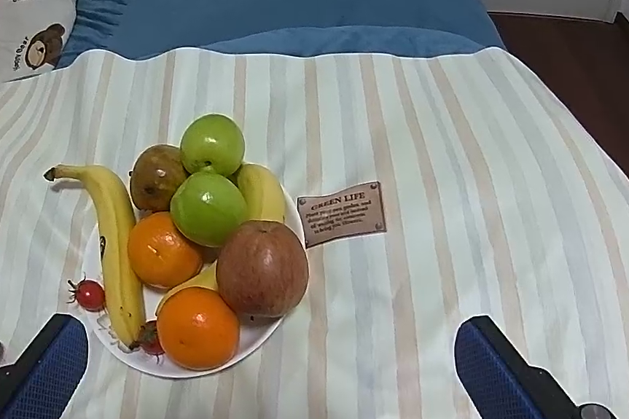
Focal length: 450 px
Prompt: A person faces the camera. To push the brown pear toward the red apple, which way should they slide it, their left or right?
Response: left

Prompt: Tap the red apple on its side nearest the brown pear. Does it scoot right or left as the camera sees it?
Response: right

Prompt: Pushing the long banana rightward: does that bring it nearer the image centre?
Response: yes

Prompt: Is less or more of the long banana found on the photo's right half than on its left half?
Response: less

